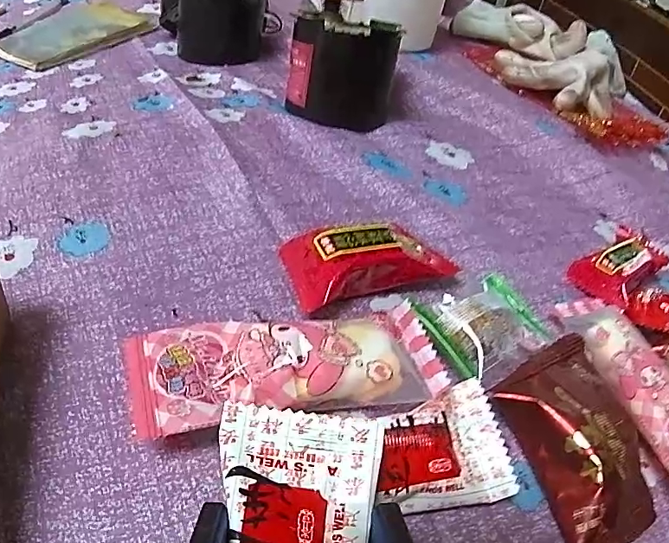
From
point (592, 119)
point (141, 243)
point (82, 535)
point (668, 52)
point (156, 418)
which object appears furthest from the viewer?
point (668, 52)

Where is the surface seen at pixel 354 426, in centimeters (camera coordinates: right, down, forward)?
(0.5, 3.6, 12.0)

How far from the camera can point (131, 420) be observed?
14.3cm

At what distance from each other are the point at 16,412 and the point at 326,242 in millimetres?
118

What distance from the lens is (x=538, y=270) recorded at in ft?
0.777

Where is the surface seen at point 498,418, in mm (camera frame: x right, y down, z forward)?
(57, 49, 171)

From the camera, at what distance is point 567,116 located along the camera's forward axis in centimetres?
35.9

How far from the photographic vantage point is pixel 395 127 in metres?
0.295

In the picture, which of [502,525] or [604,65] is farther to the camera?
[604,65]

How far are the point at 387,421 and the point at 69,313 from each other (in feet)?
0.366

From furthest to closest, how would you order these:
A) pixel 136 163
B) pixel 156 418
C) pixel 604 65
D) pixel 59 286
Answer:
pixel 604 65
pixel 136 163
pixel 59 286
pixel 156 418

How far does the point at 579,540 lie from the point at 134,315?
0.532ft

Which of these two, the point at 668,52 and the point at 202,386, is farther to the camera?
the point at 668,52

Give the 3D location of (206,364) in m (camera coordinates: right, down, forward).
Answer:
(-0.037, 0.026, 0.149)

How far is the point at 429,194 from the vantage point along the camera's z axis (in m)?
0.254

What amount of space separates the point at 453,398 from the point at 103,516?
0.110m

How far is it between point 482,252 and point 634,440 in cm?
10.6

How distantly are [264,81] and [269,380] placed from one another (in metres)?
0.228

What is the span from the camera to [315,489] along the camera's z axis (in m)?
0.111

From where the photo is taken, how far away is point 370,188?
0.248 metres

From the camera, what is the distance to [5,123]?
9.77 inches

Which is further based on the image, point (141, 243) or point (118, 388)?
point (141, 243)

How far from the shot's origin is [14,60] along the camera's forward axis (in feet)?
1.008
